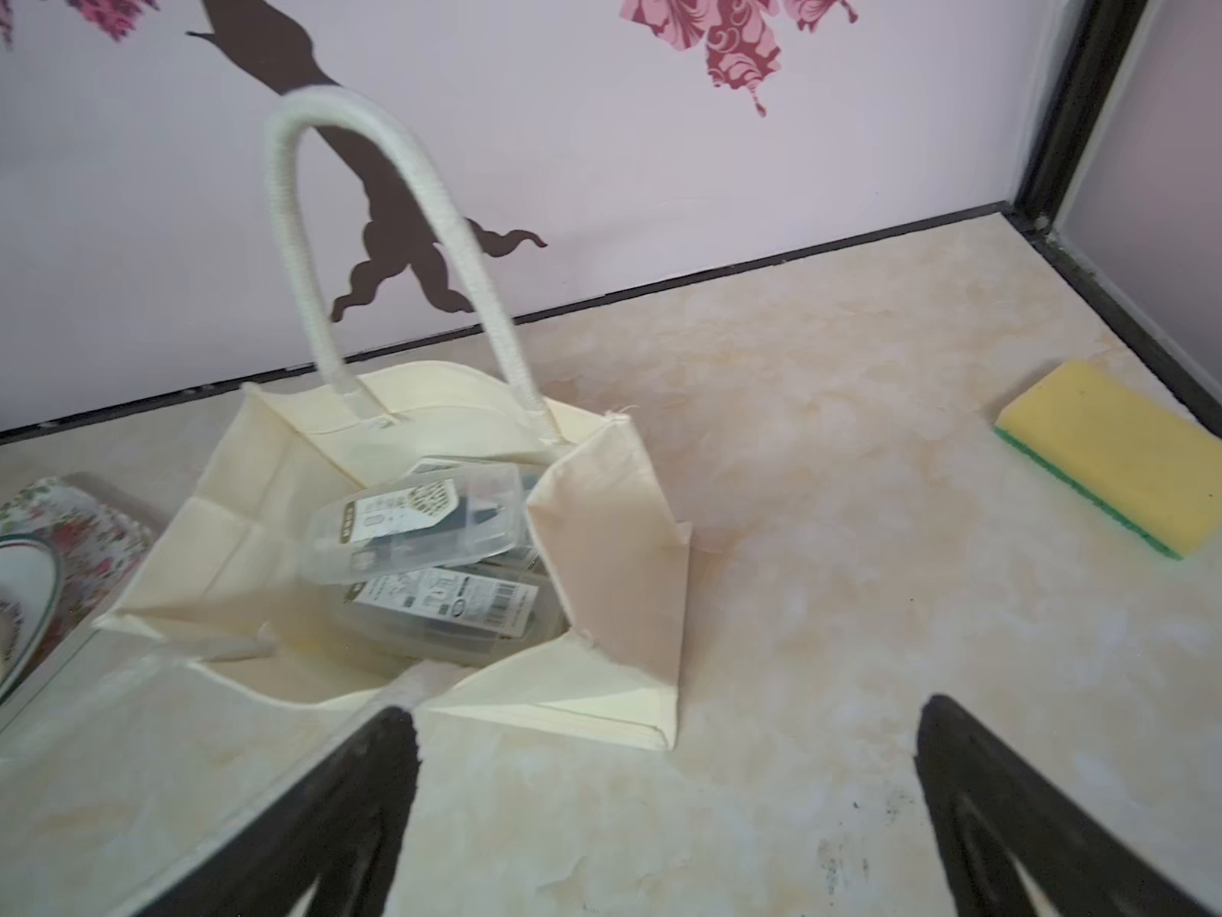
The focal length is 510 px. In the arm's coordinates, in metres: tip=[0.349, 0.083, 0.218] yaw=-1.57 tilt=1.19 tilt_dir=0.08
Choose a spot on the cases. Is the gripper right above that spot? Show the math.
Cases: pixel (420, 516)
Spot straight below the gripper: (753, 852)
Gap right in the image: about -0.154 m
Gap up in the image: about 0.124 m
Image right, in the arm's axes = (cos(yaw), sin(yaw)) = (cos(-1.57), sin(-1.57)) = (0.001, -1.000)
Image up, in the arm's axes = (-sin(yaw), cos(yaw)) = (1.000, 0.001)
Move = gap right * image right + gap up * image up = -0.154 * (0.001, -1.000) + 0.124 * (1.000, 0.001) = (0.124, 0.154) m
Goal = tip + move = (0.349, 0.083) + (0.124, 0.154) = (0.473, 0.237) m
Length of the move = sqrt(0.124^2 + 0.154^2) = 0.198 m
Lined up (within 0.02 m)? 0.198 >= 0.02, so no
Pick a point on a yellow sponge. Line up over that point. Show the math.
Yellow sponge: pixel (1134, 461)
Spot straight below the gripper: (753, 852)
Gap right in the image: about 0.245 m
Gap up in the image: about 0.172 m
Image right, in the arm's axes = (cos(yaw), sin(yaw)) = (cos(-1.57), sin(-1.57)) = (0.001, -1.000)
Image up, in the arm's axes = (-sin(yaw), cos(yaw)) = (1.000, 0.001)
Move = gap right * image right + gap up * image up = 0.245 * (0.001, -1.000) + 0.172 * (1.000, 0.001) = (0.172, -0.245) m
Goal = tip + move = (0.349, 0.083) + (0.172, -0.245) = (0.521, -0.162) m
Length of the move = sqrt(0.172^2 + (-0.245)^2) = 0.299 m
Lined up before moving (within 0.02 m)? 0.299 >= 0.02, so no
